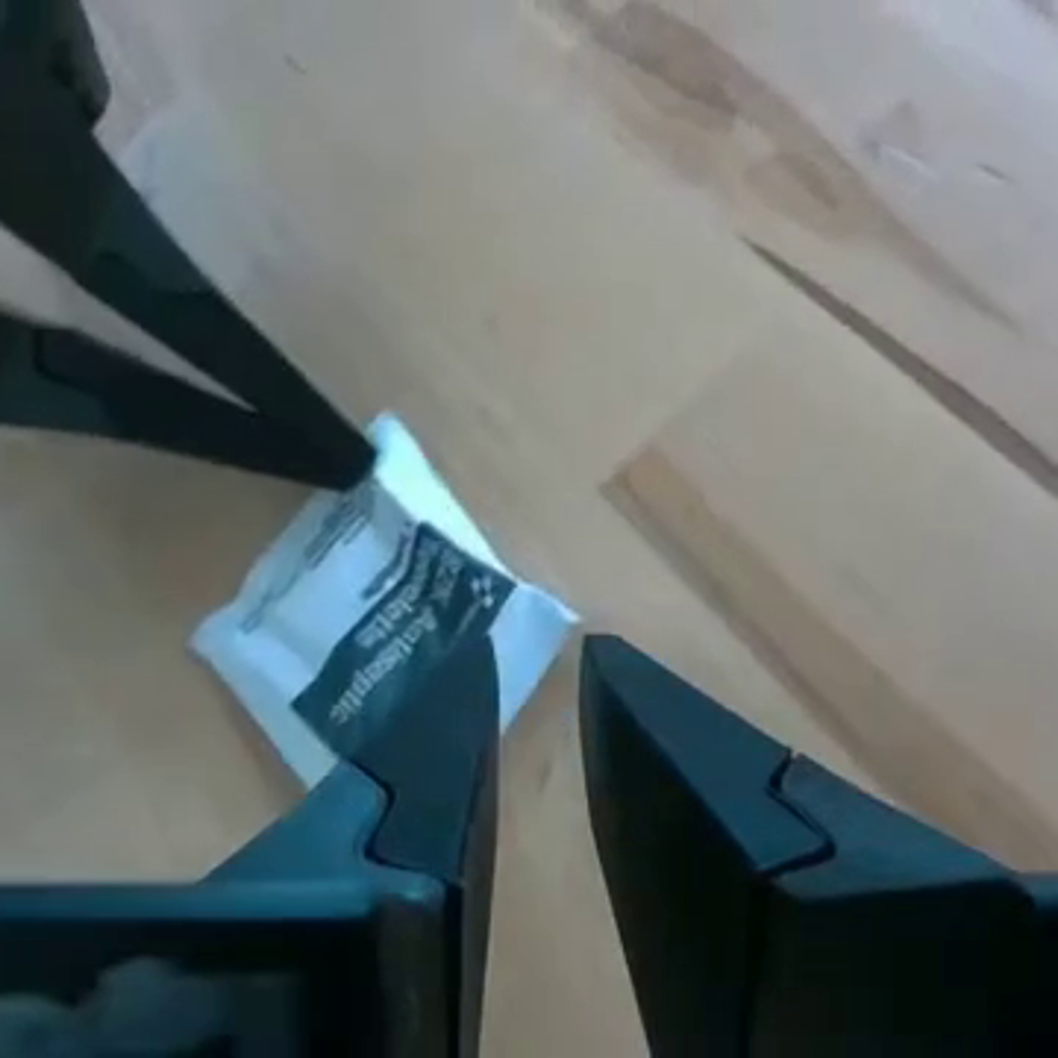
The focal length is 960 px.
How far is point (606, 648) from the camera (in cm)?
10.3
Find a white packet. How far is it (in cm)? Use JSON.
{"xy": [383, 583], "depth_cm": 15.0}
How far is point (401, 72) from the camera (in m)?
0.181
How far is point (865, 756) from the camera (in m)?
0.126
